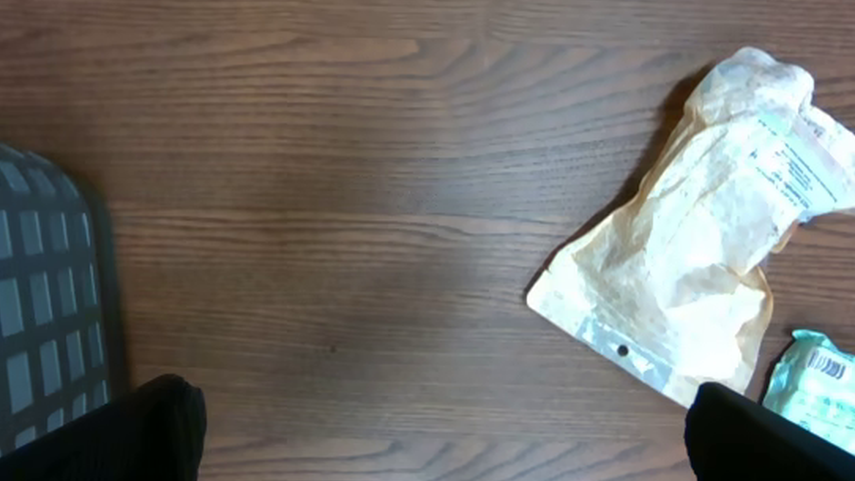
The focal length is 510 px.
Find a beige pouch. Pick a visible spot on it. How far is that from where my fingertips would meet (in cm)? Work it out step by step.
Where the fingertips would meet: at (435, 404), depth ~ 9.5 cm
Beige pouch: at (653, 290), depth ~ 33.1 cm
Forward = object depth - fingertip depth = 33.1 - 9.5 = 23.6 cm
Right of the fingertips ~ 13.9 cm
Down from the fingertips ~ 1.0 cm
Straight-line distance = sqrt(forward**2 + right**2 + down**2) = sqrt(23.6**2 + 13.9**2 + 1.0**2) = 27.4 cm
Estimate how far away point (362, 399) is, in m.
0.365
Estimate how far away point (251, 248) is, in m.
0.360
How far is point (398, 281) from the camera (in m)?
0.363
